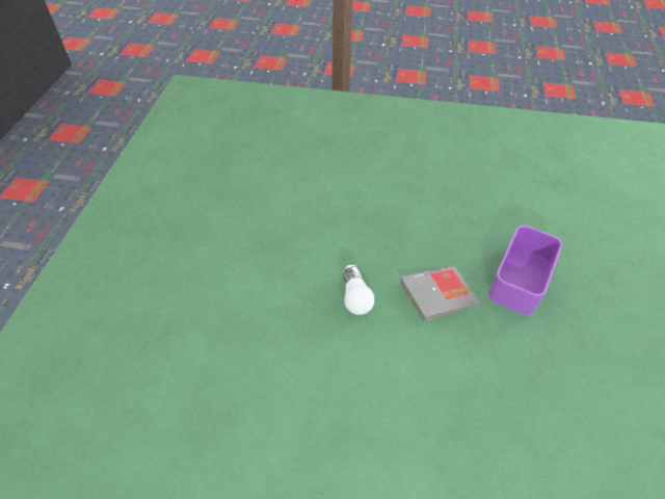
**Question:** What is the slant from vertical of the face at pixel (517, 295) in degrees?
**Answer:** Approximately 1°.

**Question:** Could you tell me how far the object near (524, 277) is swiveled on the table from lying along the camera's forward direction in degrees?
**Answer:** Approximately 29°.

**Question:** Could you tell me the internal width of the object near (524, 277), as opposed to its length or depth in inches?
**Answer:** Approximately 1.6 in.

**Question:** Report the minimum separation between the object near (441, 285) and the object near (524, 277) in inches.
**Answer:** Approximately 0.5 in.

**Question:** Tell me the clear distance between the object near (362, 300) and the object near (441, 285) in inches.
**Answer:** Approximately 1.4 in.

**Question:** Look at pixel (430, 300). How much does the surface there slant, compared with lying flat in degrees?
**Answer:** Approximately 9°.

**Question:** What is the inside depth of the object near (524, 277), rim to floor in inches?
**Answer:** Approximately 1.2 in.

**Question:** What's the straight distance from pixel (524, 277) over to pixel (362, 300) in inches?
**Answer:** Approximately 6.8 in.

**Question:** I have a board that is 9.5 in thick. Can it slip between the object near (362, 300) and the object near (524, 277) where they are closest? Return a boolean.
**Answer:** False

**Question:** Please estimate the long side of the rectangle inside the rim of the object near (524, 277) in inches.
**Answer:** Approximately 3.0 in.

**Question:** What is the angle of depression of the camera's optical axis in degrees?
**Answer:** Approximately 50°.

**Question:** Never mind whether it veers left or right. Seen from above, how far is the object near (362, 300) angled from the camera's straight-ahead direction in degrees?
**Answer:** Approximately 13°.

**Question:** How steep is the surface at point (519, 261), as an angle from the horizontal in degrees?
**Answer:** Approximately 0°.

